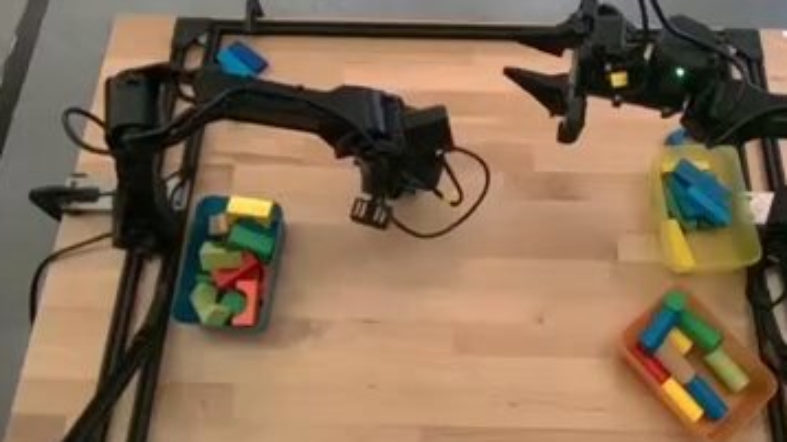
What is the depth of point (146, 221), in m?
0.909
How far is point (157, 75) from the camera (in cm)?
74.0
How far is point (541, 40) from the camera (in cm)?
83.9
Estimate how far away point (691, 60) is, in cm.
72.1
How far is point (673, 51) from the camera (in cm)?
72.4
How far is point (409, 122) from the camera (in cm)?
87.6
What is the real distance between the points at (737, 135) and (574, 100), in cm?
19.1
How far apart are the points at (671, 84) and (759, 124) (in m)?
0.108
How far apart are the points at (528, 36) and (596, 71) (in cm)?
9.7
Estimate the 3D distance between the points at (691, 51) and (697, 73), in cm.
2.7
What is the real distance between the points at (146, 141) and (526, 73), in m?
0.412
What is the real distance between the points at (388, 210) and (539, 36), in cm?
32.3
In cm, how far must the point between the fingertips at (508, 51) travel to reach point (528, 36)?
3.2
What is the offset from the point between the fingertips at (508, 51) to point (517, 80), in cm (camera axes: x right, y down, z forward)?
0.9, 3.5, -1.1
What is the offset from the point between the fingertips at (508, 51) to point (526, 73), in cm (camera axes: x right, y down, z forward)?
1.8, 2.8, -2.3
